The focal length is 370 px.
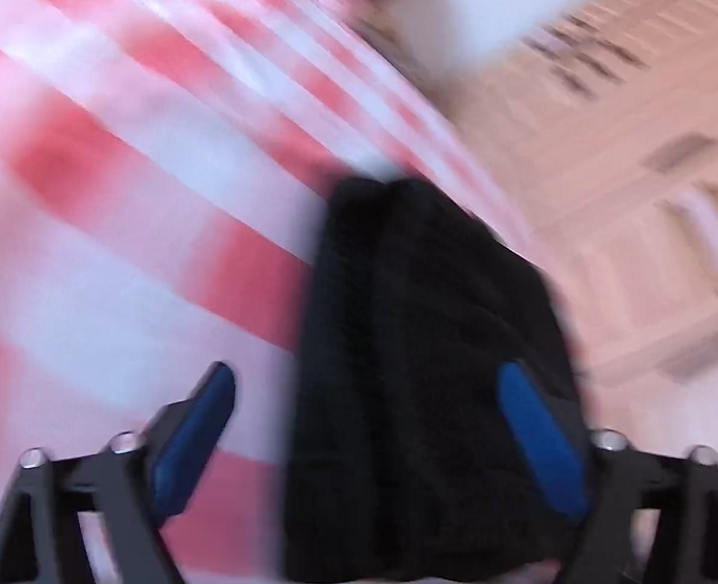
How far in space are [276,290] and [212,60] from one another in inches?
6.94

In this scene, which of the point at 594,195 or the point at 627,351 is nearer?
the point at 627,351

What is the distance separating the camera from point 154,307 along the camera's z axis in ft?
0.459

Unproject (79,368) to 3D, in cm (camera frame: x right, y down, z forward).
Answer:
(-10.3, 3.0, 10.8)

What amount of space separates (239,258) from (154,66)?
0.457ft

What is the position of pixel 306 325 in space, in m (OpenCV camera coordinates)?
(-0.027, 0.017, 0.189)

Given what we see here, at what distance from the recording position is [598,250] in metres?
0.766

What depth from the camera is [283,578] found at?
0.127 m

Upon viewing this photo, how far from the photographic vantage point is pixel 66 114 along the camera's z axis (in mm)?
125

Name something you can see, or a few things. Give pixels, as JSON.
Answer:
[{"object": "folded pants", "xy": [432, 383]}]

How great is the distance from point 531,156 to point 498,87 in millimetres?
560

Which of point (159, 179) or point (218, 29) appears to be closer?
point (159, 179)

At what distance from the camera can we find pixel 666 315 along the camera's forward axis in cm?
57.4

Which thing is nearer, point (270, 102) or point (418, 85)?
point (270, 102)

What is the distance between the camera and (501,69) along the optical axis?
4.655 feet

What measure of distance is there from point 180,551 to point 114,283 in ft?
0.361

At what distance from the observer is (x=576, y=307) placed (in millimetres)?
756

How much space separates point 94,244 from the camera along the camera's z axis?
127 mm
